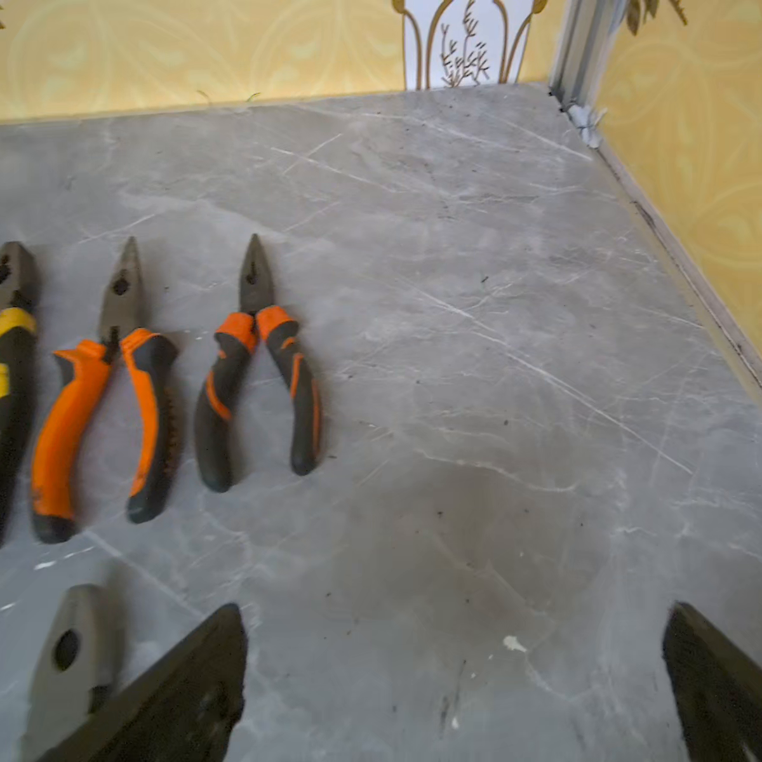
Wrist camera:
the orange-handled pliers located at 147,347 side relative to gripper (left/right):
left
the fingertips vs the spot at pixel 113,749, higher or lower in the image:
higher
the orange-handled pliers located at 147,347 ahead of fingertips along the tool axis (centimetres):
14.2
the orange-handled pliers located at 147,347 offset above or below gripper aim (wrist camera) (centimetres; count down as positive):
-0.4
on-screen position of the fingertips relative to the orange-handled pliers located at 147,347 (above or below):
below
